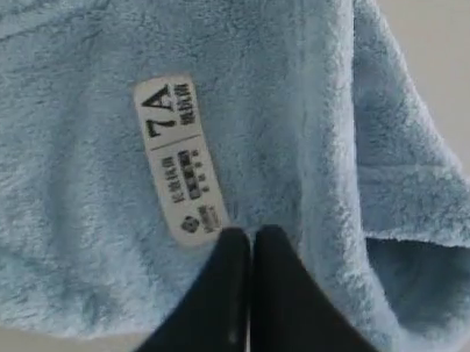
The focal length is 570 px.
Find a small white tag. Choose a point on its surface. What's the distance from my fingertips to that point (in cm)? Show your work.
Where the fingertips would meet: pixel (255, 268), depth ≈ 12.0 cm
Small white tag: pixel (187, 189), depth ≈ 19.7 cm
Forward = object depth − fingertip depth = 19.7 − 12.0 = 7.7 cm
Right of the fingertips ≈ -2.3 cm
Down from the fingertips ≈ -0.7 cm
Straight-line distance = √(forward² + right² + down²) = √(7.7² + (-2.3)² + (-0.7)²) = 8.1 cm
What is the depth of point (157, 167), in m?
0.195
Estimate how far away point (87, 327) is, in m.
0.191
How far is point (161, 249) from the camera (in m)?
0.197
